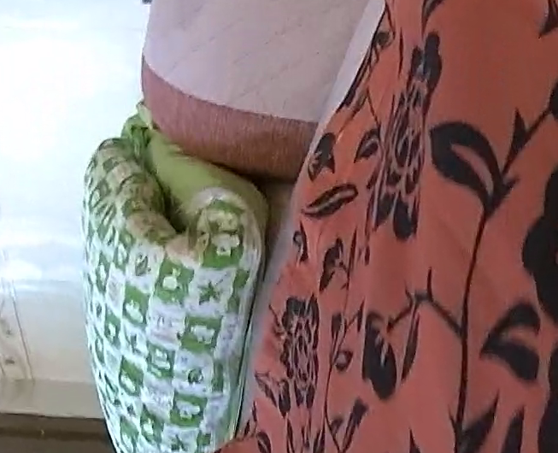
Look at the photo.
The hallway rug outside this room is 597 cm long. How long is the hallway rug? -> The hallway rug is 597 cm long.
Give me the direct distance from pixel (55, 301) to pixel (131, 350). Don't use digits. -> Twenty-five inches
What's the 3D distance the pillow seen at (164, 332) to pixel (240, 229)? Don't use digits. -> Five inches
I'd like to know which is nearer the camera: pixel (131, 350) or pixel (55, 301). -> Pixel (131, 350)
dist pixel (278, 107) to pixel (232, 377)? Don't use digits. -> Twelve inches
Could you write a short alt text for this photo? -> Soft furnishings in several patterns are bundled close together beside a pale wall.
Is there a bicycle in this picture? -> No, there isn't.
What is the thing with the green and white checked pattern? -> It looks like a soft, padded cushion or folded bedding.
